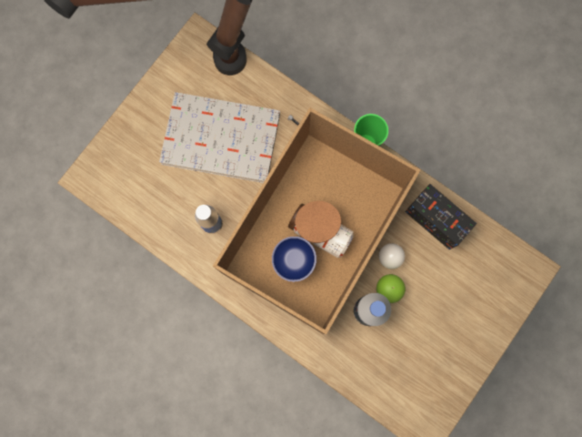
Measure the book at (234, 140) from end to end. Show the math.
Actual span ≈ 24.5 cm
Edge pixels: (167, 128), (272, 147)
Apparent span = √((272 - 167)² + (147 - 128)²) = 107 px
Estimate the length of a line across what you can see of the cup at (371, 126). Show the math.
Actual span ≈ 7.0 cm
Edge pixels: (358, 119), (386, 135)
Apparent span = √((386 - 358)² + (135 - 119)²) = 32 px
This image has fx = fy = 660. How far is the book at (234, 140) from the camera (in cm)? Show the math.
Depth = focal length × actual span / apparent span = 660 × 24.5 / 107 = 151.1 cm
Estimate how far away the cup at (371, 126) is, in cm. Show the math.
Depth = focal length × actual span / apparent span = 660 × 7.0 / 32 = 144.4 cm
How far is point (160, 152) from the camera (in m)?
1.510
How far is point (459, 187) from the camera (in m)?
2.274
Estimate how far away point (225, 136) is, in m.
1.491
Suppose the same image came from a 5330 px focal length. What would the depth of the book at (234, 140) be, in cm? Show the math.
Depth = focal length × actual span / apparent span = 5330 × 24.5 / 107 = 1220.4 cm
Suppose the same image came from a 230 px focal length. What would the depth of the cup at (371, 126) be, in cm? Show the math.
Depth = focal length × actual span / apparent span = 230 × 7.0 / 32 = 50.3 cm
